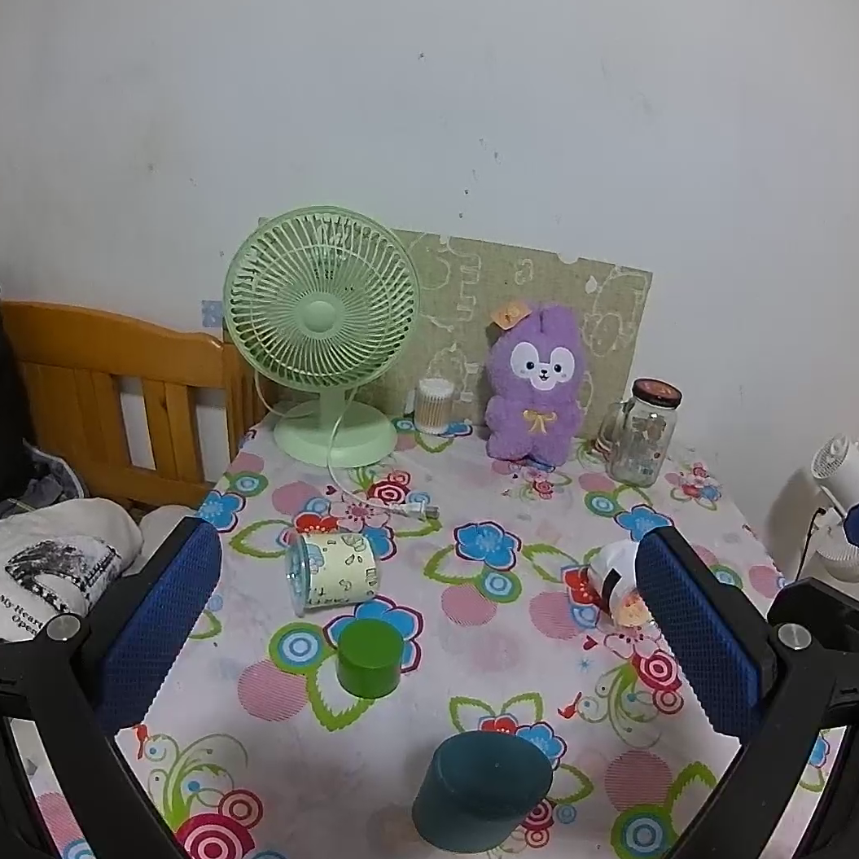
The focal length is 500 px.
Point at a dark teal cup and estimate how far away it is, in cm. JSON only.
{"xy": [481, 804], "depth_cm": 17.8}
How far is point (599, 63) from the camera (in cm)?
58.6
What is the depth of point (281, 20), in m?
0.573
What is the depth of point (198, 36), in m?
0.576
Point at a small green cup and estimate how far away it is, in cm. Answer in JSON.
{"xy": [370, 655], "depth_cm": 32.7}
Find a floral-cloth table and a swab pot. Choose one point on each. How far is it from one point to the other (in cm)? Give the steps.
Floral-cloth table: pixel (501, 625), depth ≈ 41.9 cm
Swab pot: pixel (434, 407), depth ≈ 74.2 cm
Difference across the image ≈ 19.3 cm
Depth difference = 74.2 - 41.9 = 32.3 cm
Distance = sqrt(difference across the image^2 + depth difference^2) = sqrt(19.3^2 + 32.3^2) = 37.6 cm
